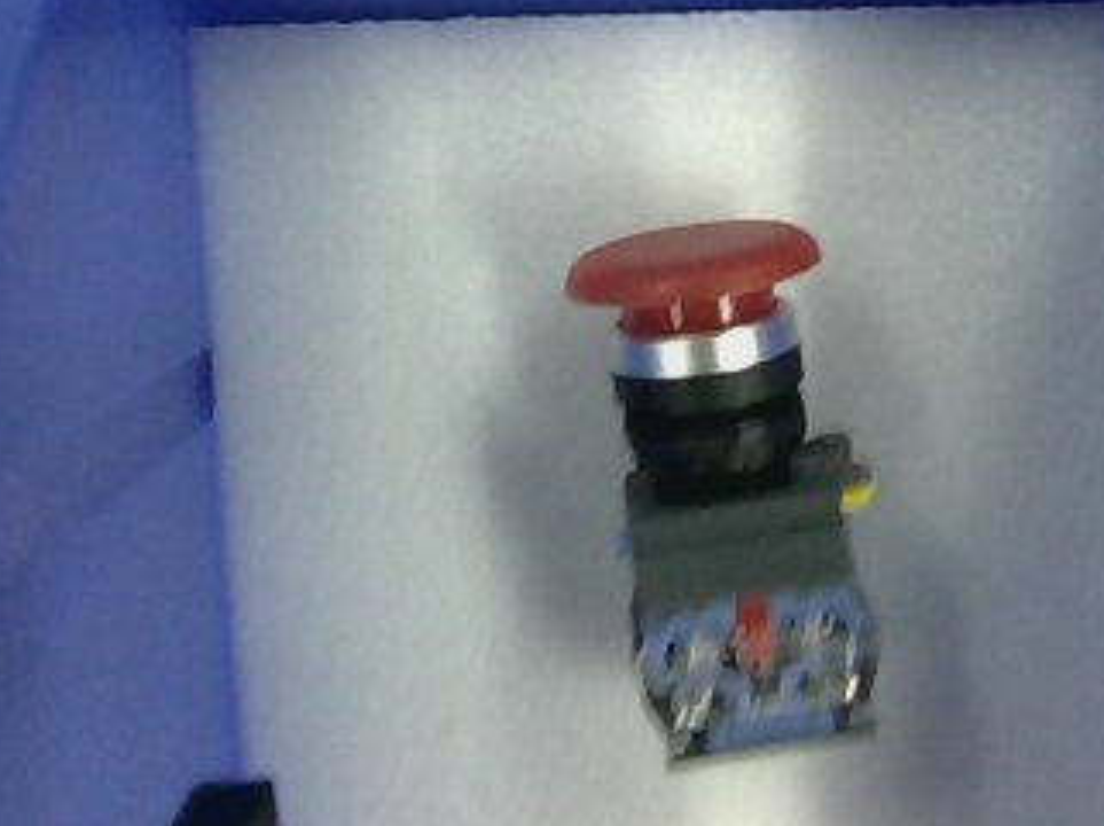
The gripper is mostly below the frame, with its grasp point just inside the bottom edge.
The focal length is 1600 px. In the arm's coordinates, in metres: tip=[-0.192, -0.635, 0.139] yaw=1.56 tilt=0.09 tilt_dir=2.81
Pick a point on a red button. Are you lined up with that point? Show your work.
Red button: pixel (696, 277)
Where the gripper would land: (706, 613)
Gap right in the image ~ -0.001 m
Gap up in the image ~ 0.050 m
Image right, in the arm's axes = (cos(yaw), sin(yaw)) = (cos(1.56), sin(1.56)) = (0.011, 1.000)
Image up, in the arm's axes = (-sin(yaw), cos(yaw)) = (-1.000, 0.011)
Move = gap right * image right + gap up * image up = -0.001 * (0.011, 1.000) + 0.050 * (-1.000, 0.011) = (-0.050, 0.000) m
Goal = tip + move = (-0.192, -0.635) + (-0.050, 0.000) = (-0.242, -0.635) m
Length of the move = sqrt((-0.050)**2 + 0.000**2) = 0.050 m
Lined up (within 0.02 m)? 0.050 >= 0.02, so no
